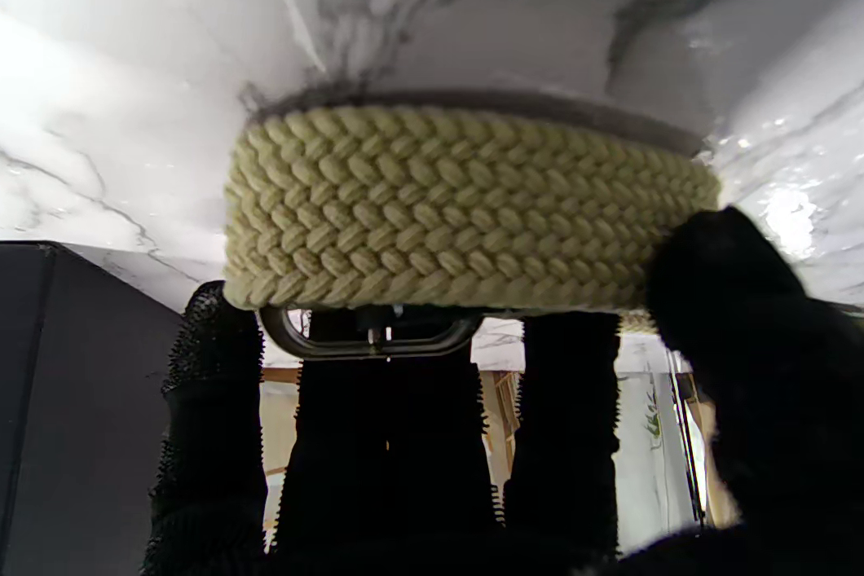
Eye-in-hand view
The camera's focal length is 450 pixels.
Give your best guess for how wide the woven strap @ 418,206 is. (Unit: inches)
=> Best guess: 1.2 inches.
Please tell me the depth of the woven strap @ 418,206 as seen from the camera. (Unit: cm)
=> The camera is 7.2 centimetres from the woven strap @ 418,206.
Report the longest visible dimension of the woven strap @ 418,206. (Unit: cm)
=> Around 8.7 centimetres, longest side.
